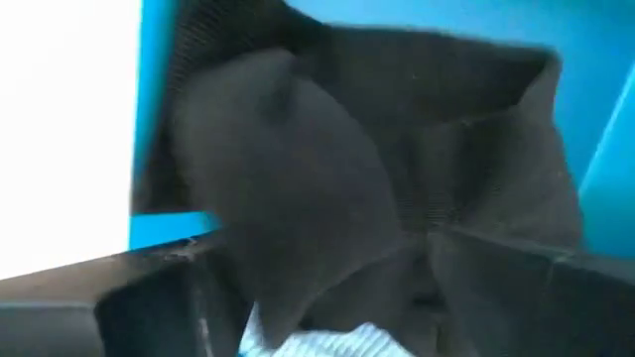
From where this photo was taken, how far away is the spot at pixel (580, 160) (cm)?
Roughly 14.5 centimetres.
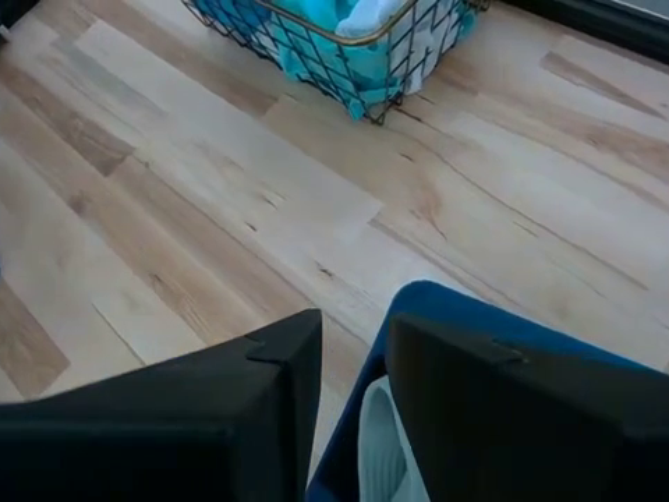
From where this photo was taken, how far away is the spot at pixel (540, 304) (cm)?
Roughly 31.9 centimetres.
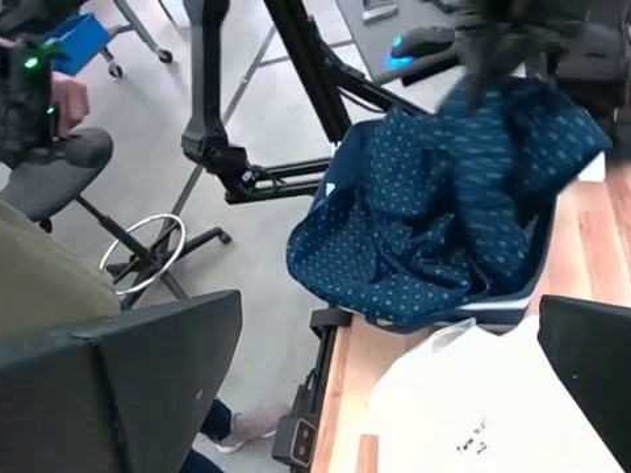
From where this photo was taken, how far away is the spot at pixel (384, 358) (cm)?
Roughly 53.9 centimetres.
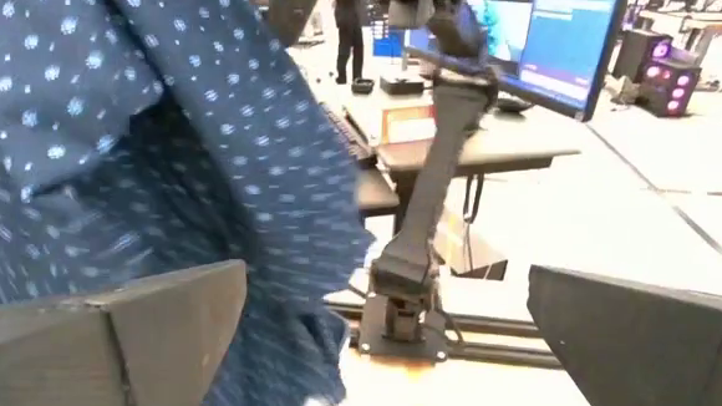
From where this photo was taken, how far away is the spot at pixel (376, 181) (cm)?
Roughly 92.9 centimetres.
